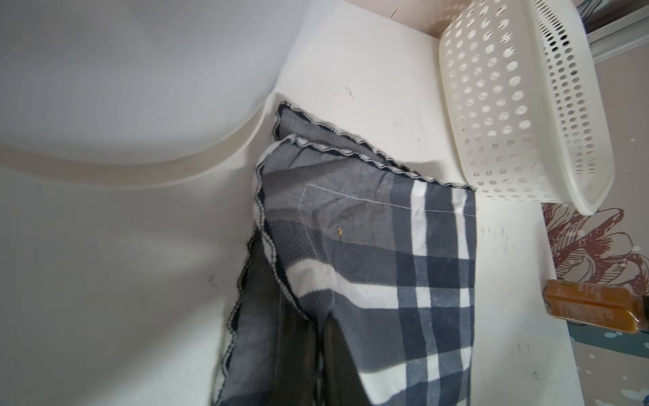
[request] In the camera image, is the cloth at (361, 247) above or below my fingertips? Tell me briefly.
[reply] The cloth at (361, 247) appears above the fingertips in the camera image.
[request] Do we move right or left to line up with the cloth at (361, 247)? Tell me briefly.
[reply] From what I can see, right.
